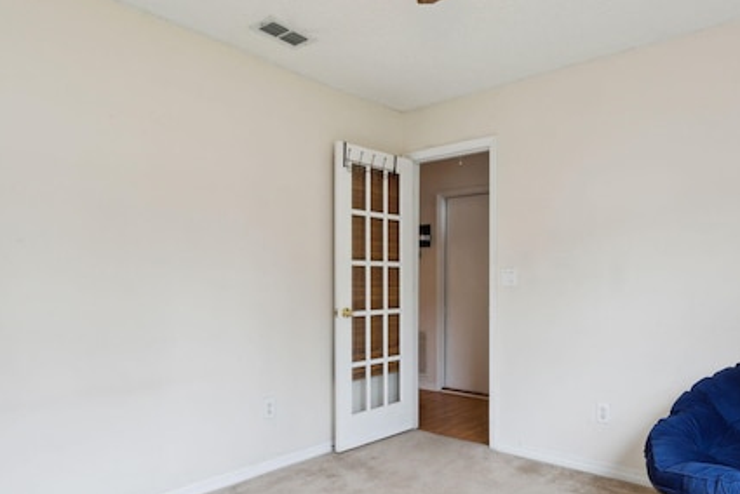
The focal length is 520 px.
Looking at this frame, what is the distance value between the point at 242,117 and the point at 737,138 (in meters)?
2.73

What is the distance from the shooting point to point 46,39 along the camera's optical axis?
2.56 m

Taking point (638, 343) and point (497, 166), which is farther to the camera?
point (497, 166)

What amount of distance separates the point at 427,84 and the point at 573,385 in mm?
2217

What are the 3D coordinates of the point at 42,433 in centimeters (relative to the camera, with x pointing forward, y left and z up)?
(245, 140, -82)

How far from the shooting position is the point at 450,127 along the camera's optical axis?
152 inches

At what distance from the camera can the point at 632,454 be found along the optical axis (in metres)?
2.75

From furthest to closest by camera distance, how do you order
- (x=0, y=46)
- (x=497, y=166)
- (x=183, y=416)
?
(x=497, y=166) → (x=183, y=416) → (x=0, y=46)

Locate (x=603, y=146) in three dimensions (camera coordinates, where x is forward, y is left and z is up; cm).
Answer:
(300, -141, 60)

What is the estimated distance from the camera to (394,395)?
156 inches

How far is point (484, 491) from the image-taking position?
8.92ft

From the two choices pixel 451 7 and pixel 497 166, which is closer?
pixel 451 7

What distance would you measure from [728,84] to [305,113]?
2.50 m

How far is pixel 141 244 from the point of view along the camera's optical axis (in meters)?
2.79

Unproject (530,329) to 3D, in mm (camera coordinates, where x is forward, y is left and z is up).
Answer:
(3279, -1058, -545)

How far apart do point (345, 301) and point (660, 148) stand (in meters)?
2.18

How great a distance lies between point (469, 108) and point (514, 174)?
64 cm

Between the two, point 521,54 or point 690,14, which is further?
point 521,54

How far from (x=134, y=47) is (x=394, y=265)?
2.10 m

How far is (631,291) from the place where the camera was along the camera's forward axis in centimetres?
282

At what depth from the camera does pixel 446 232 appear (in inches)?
213

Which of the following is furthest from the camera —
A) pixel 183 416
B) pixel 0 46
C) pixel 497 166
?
pixel 497 166

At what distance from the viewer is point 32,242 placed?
2.47m
